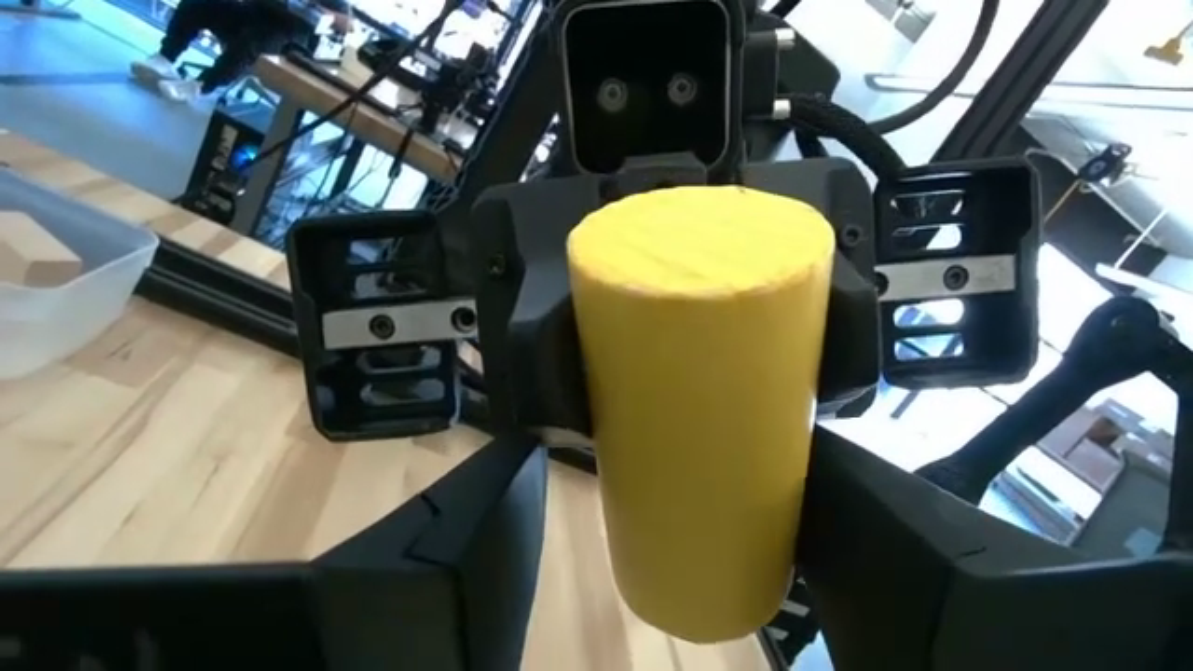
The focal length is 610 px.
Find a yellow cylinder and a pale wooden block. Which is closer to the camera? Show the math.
Yellow cylinder: at (698, 260), depth ≈ 6.4 cm
Pale wooden block: at (40, 261), depth ≈ 37.0 cm
Comparison: 6.4 < 37.0
Closer to the camera: yellow cylinder
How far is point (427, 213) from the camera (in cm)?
15.6
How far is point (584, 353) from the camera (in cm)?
7.3
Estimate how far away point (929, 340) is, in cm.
16.1
